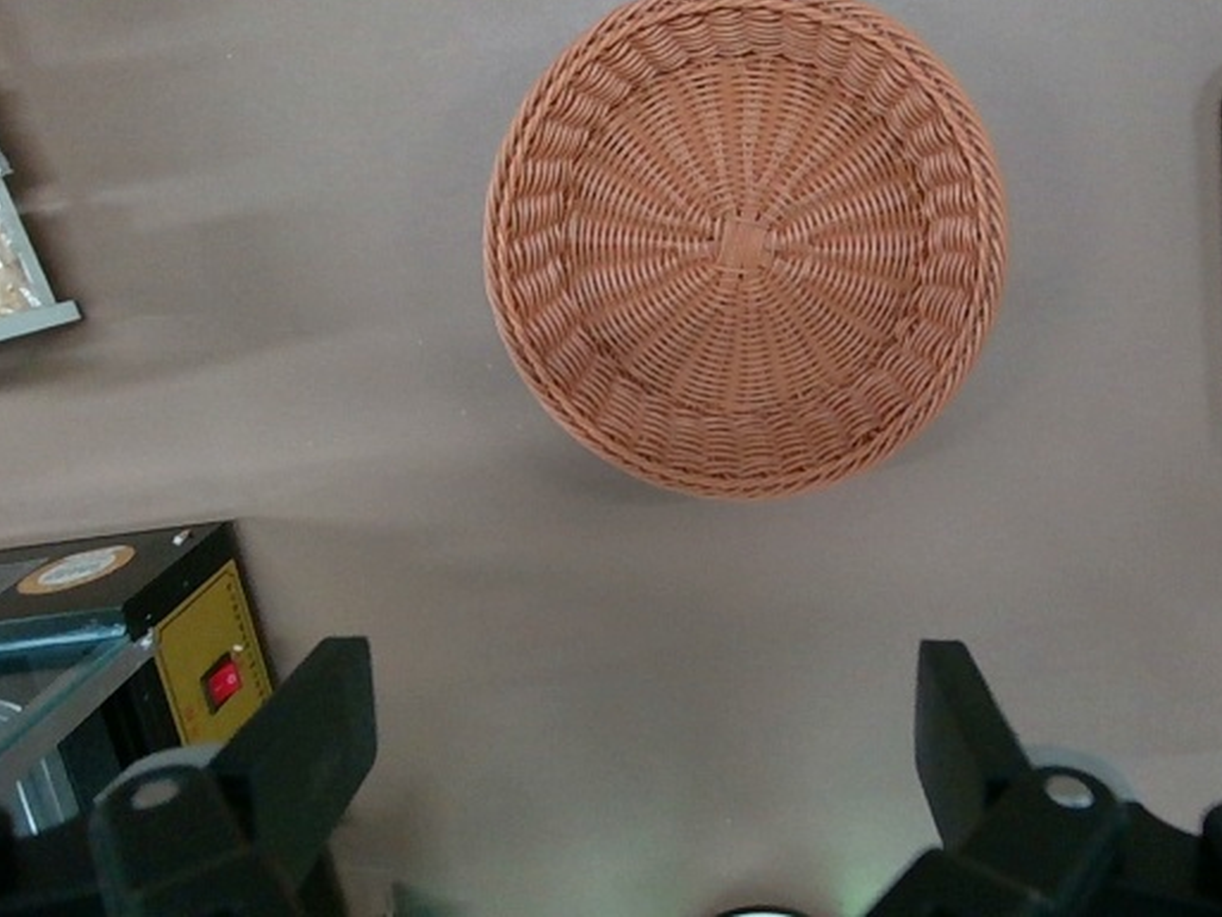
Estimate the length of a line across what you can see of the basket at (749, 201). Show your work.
True size ≈ 28.7 cm
Opposite edges: (487, 236), (1004, 236)
Size in the image = 1004 − 487 = 517 px
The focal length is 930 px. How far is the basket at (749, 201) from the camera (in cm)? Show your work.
Distance = focal length × true size ÷ size in the image = 930 × 28.7 ÷ 517 = 51.6 cm
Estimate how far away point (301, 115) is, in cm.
55.3
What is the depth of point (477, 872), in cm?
67.8
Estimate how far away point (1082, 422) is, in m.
0.599
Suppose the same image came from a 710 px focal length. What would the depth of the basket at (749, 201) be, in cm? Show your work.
Distance = focal length × true size ÷ size in the image = 710 × 28.7 ÷ 517 = 39.4 cm
